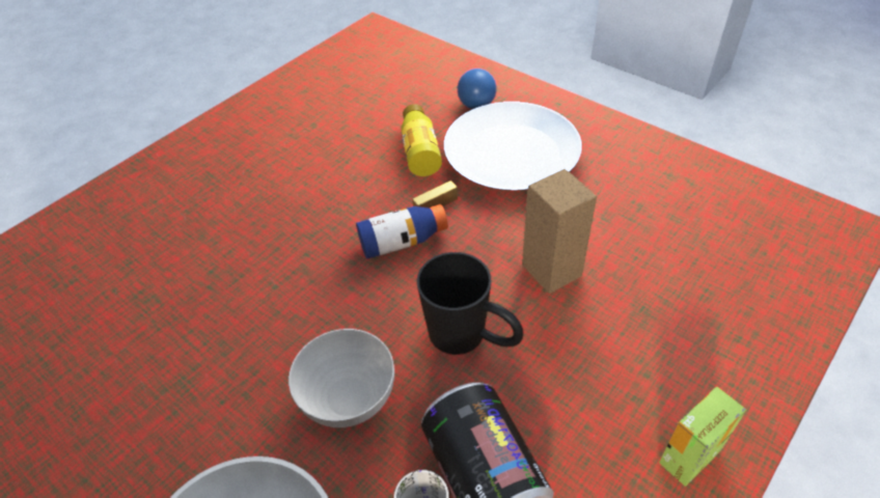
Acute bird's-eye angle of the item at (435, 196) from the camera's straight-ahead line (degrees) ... 60
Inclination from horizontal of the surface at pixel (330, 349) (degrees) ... 66
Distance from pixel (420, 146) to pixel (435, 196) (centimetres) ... 7.5
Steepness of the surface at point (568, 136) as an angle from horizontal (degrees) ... 38
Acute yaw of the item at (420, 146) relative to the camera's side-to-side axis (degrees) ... 80
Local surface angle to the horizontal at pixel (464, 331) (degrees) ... 85
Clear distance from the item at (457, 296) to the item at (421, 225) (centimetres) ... 8.9
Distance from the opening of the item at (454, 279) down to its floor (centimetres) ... 7.9
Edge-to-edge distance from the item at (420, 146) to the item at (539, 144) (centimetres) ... 0.7
